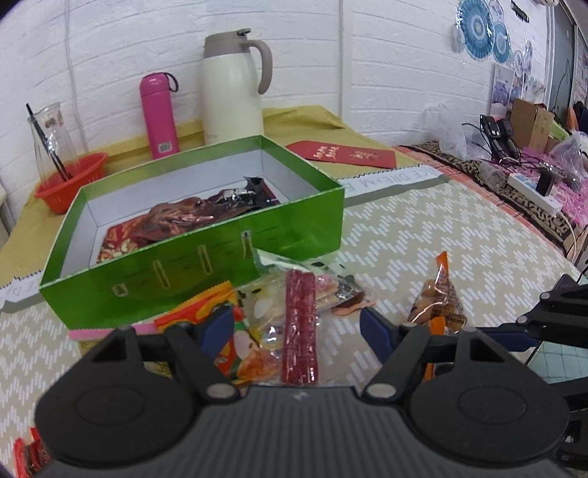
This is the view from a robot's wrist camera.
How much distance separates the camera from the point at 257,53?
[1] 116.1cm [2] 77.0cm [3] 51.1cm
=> [3] 51.1cm
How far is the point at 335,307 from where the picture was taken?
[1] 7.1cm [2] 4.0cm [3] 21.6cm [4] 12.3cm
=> [3] 21.6cm
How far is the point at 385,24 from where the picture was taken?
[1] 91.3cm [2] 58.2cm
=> [2] 58.2cm
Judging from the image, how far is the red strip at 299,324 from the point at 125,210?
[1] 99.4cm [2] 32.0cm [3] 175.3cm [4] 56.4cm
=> [2] 32.0cm
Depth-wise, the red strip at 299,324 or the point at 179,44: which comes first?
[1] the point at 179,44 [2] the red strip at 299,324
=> [2] the red strip at 299,324
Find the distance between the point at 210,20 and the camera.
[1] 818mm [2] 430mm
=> [2] 430mm
